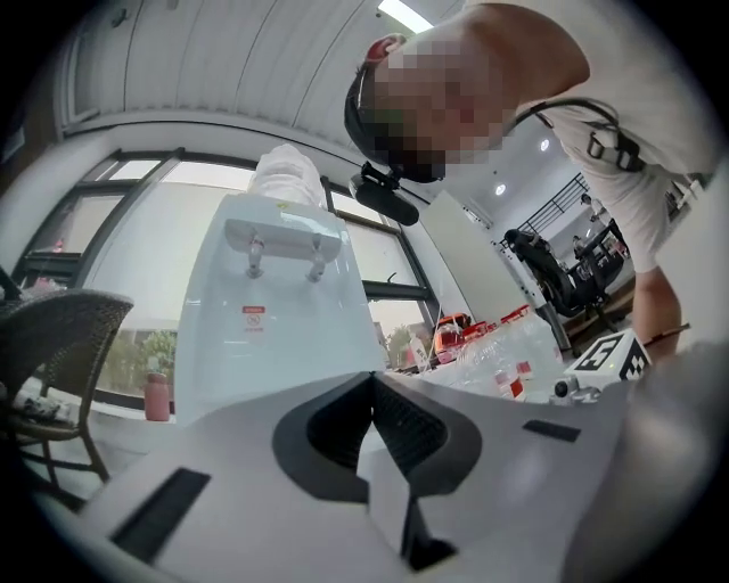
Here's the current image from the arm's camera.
Any dispenser in view? Write 1 for yes and 0 for no. 1
I'm checking: the point at (409, 293) further than 680 mm from the camera? Write 1 for yes and 0 for no. 1
